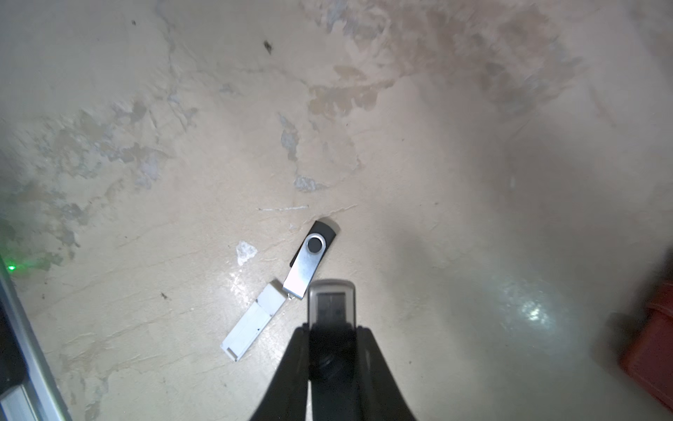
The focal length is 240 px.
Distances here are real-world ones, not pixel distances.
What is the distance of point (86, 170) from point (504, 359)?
0.368 meters

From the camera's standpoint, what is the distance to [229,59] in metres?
0.216

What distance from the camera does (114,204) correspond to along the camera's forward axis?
20.2 centimetres

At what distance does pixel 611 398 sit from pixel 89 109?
1.531ft

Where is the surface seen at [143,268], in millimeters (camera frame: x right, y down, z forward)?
(-156, 46, 194)

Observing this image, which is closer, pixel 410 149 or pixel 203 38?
pixel 410 149

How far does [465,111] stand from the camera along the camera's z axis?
0.197m

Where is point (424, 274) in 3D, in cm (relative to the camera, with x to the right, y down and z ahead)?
(7.1, 4.7, 18.2)

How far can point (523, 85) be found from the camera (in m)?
0.196

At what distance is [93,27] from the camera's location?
0.227 metres

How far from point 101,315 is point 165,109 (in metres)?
0.169

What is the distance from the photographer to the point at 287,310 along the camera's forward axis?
0.603ft

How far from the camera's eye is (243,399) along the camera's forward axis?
0.177m

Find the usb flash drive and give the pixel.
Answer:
(330, 297)

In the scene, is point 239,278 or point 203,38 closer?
point 239,278

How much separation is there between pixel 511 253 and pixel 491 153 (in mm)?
75

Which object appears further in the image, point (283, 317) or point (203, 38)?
point (203, 38)

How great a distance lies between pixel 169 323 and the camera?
18.7cm
